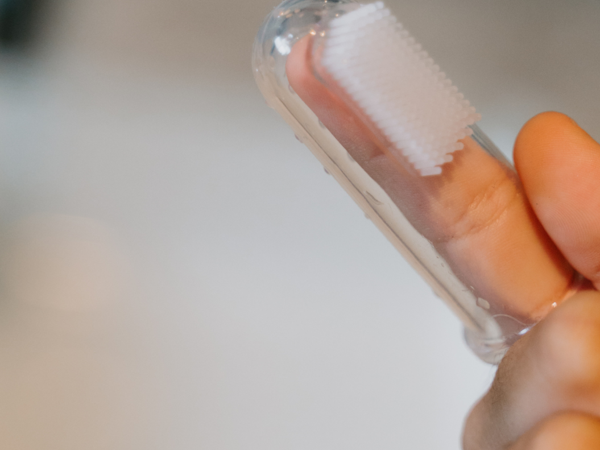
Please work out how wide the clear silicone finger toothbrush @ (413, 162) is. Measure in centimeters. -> 1.9 centimeters
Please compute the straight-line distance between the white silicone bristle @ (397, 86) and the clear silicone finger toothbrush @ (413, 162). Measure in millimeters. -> 10 millimeters
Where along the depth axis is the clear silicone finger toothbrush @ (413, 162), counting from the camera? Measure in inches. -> 7.3 inches
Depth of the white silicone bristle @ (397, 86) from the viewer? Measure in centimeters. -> 18.3 centimeters
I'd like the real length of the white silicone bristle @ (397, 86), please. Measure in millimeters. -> 22 millimeters
